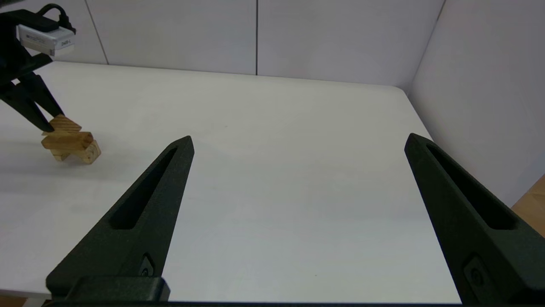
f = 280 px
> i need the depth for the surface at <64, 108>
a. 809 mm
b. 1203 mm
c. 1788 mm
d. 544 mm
d.
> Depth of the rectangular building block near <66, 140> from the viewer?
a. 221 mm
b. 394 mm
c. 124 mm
b.
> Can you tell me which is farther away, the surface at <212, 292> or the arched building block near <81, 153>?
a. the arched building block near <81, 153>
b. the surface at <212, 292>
a.
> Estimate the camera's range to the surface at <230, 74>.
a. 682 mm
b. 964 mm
a.
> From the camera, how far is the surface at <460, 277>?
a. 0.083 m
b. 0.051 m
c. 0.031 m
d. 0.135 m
a.
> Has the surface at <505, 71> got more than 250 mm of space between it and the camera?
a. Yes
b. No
a.
